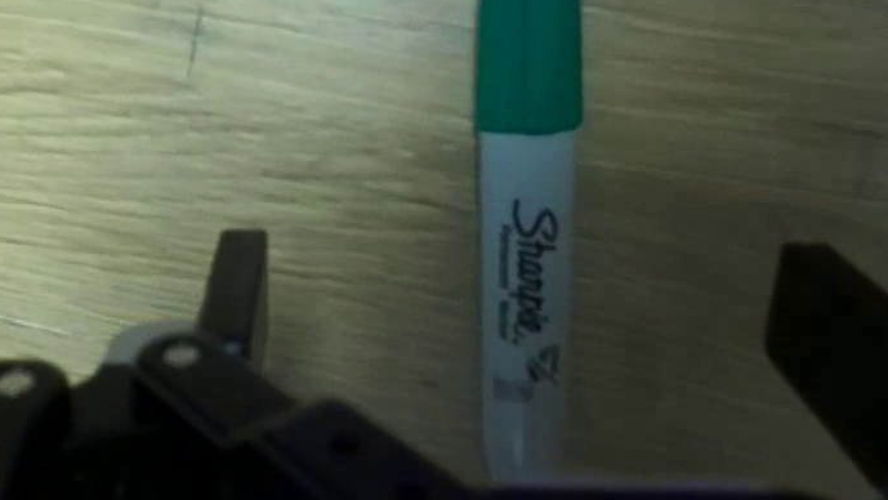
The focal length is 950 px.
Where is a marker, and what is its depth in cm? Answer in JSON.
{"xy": [530, 99], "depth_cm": 19.9}
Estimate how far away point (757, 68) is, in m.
0.21
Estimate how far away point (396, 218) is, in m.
0.22
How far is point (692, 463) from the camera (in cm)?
22.8
